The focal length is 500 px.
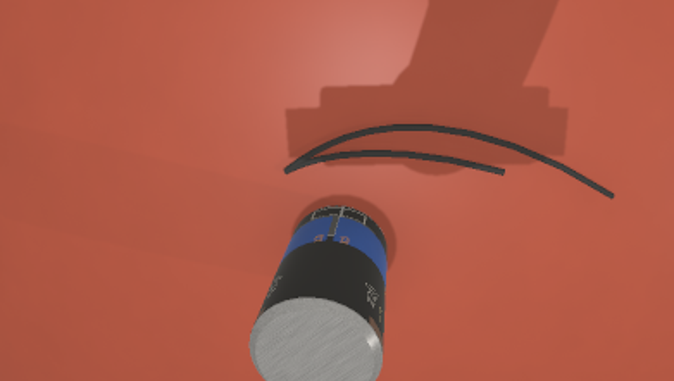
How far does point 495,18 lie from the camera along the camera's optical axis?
281 millimetres

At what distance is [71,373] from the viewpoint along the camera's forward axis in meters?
0.42

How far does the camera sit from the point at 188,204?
13.66 inches

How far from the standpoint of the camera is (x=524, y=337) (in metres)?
0.35

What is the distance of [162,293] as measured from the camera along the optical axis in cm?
37.6

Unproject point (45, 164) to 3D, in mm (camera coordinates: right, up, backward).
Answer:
(-228, 24, -350)

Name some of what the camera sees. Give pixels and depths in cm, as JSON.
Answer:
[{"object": "can", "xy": [324, 309], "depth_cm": 22.2}]

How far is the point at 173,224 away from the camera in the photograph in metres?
0.35

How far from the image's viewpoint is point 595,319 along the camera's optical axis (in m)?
0.34

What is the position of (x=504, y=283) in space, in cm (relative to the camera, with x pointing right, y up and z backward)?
(11.9, -6.6, -34.1)

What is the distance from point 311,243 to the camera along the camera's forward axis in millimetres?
280
